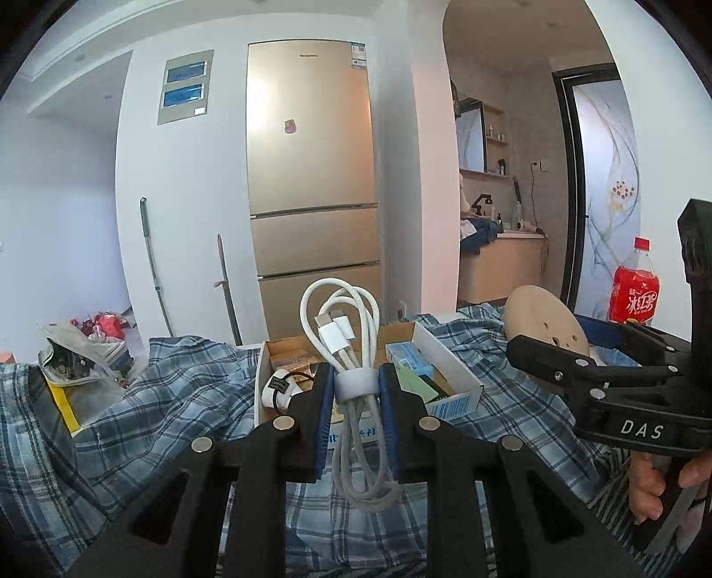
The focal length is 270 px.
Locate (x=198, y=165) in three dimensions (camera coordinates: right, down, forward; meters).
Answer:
(-0.895, -0.767, 1.227)

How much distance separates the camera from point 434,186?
122.9 centimetres

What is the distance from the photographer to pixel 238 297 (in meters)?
1.53

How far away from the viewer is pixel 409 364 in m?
0.35

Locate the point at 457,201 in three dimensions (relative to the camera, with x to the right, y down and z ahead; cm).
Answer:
(52.8, -51.1, 128.7)

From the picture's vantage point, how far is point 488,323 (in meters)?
0.40

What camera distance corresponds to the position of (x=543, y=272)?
5.558 feet

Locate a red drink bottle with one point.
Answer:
(634, 289)

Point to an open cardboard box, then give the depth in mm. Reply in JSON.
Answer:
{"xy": [450, 369], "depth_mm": 335}

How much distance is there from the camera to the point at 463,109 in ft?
5.30

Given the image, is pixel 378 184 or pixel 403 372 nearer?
pixel 403 372

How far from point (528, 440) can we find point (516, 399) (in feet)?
0.25

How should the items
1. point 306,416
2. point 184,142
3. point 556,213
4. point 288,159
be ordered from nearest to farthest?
1. point 306,416
2. point 288,159
3. point 184,142
4. point 556,213

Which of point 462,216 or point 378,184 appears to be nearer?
point 462,216

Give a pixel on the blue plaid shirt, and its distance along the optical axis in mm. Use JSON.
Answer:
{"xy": [177, 400], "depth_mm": 272}

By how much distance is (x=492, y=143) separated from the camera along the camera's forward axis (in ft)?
5.55

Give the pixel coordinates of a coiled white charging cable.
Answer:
[342, 337]

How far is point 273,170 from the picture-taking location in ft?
3.08

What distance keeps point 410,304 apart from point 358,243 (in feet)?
1.84

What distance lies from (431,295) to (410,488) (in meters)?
1.28

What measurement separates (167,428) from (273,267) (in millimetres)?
884
